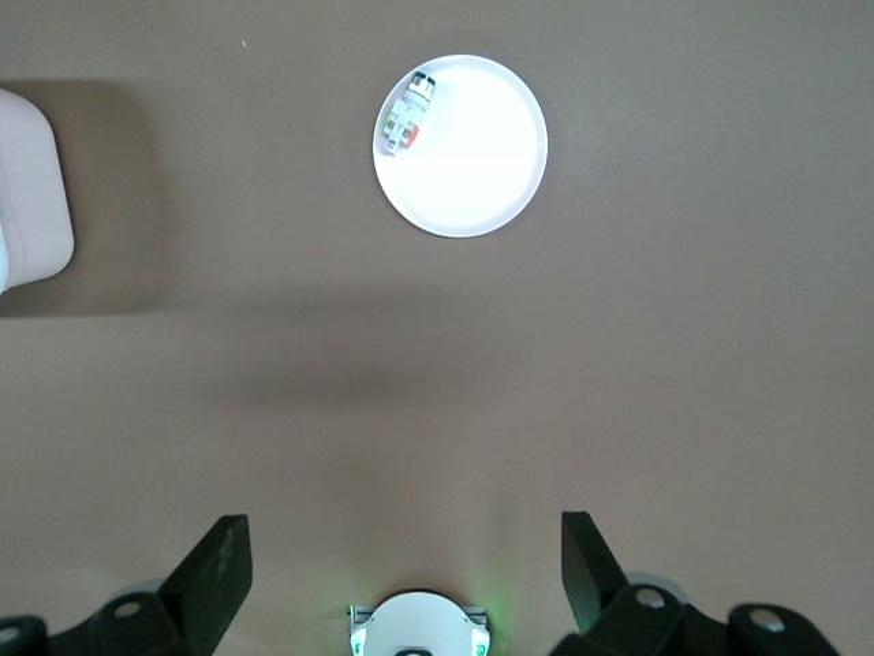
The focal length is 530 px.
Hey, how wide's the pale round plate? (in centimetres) About 18.4 cm.
